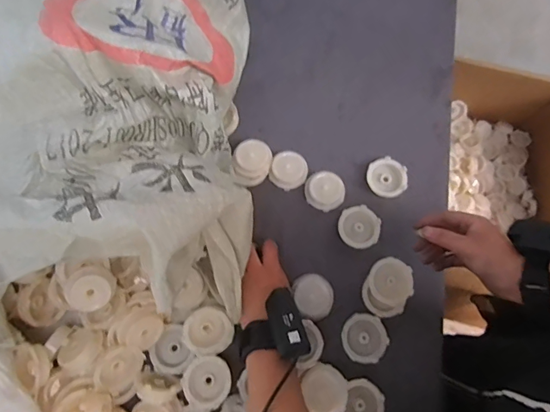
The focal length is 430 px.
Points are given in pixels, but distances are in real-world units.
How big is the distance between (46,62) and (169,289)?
0.262 m

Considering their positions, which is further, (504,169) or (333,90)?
(504,169)

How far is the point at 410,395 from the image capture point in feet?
1.758

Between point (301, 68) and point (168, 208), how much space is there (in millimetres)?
369

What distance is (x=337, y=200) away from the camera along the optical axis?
1.895 feet

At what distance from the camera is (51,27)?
0.398 metres

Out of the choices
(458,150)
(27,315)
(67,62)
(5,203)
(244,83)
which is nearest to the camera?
(5,203)

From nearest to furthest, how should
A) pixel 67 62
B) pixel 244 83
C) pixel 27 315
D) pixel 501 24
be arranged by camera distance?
pixel 67 62 < pixel 27 315 < pixel 244 83 < pixel 501 24

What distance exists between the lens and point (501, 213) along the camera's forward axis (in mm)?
1096

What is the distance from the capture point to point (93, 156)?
0.441m

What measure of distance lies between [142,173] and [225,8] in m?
0.243

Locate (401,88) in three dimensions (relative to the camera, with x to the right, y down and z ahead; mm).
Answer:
(193, -179, 629)

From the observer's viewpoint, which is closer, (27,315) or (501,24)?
(27,315)

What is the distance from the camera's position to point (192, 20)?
0.473 metres

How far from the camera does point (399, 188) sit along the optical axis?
22.86 inches

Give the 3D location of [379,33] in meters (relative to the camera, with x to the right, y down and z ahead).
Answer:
(0.167, -0.278, 0.657)

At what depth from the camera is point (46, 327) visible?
532 millimetres

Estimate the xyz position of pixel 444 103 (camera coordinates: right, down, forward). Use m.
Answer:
(0.259, -0.156, 0.628)

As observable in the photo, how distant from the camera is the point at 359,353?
20.82 inches

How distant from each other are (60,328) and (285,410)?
287 millimetres

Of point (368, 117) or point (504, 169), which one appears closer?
point (368, 117)

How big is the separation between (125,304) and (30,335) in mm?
110

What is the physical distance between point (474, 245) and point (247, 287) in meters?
0.257
